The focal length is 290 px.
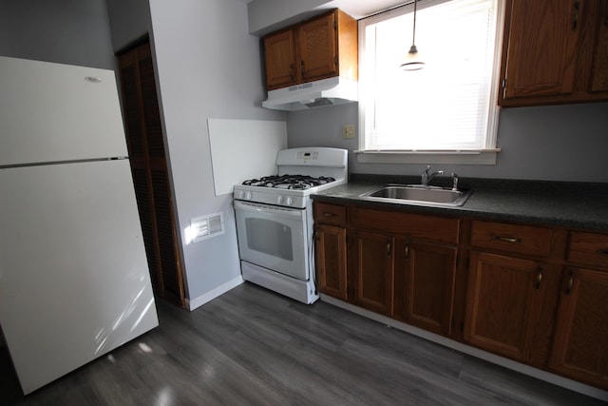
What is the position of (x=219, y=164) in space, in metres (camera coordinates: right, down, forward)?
(-0.71, -0.33, 2.44)

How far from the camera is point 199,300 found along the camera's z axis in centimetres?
240

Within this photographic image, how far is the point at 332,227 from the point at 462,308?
936mm

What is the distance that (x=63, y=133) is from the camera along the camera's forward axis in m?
1.57

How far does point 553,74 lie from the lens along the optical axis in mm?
1479

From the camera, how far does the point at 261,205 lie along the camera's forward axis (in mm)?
2393

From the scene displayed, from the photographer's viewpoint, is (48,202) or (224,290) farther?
(224,290)

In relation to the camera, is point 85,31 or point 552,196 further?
point 85,31

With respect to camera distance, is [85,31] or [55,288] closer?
[55,288]

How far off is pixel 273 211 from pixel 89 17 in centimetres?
216

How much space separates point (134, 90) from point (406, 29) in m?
2.19

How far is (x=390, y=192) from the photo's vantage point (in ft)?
7.57

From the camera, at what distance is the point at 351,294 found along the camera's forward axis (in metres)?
2.15

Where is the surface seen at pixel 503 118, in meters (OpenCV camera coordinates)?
(1.29, -0.55, 1.89)

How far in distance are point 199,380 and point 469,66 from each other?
262cm

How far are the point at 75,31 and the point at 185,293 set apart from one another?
88.3 inches

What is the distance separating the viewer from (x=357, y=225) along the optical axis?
1.98 m

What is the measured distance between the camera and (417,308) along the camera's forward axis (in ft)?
6.07

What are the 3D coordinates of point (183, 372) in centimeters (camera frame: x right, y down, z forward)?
(-71, 100, 173)

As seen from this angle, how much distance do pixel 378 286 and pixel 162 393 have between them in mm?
1418

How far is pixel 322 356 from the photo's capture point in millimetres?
1801
